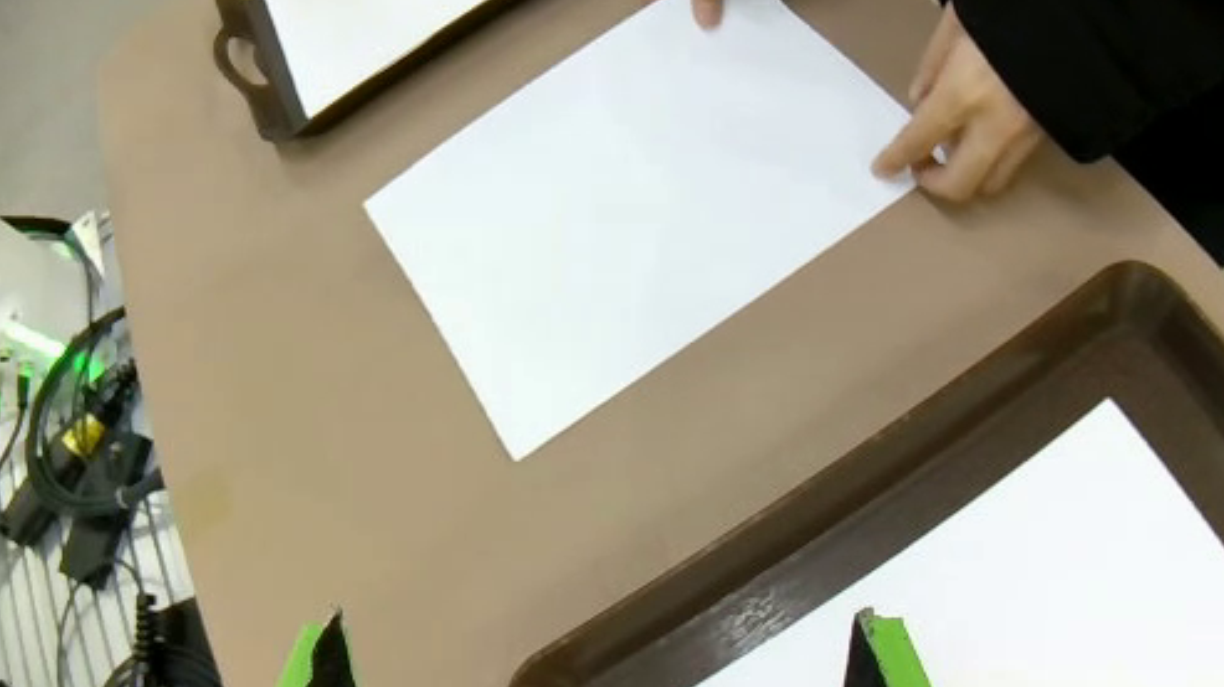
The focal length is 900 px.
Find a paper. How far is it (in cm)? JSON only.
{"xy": [671, 169], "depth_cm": 52.7}
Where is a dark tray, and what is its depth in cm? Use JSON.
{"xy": [1123, 341], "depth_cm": 39.7}
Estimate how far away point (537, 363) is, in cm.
50.3
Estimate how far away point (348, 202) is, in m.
0.601
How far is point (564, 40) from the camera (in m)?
0.600
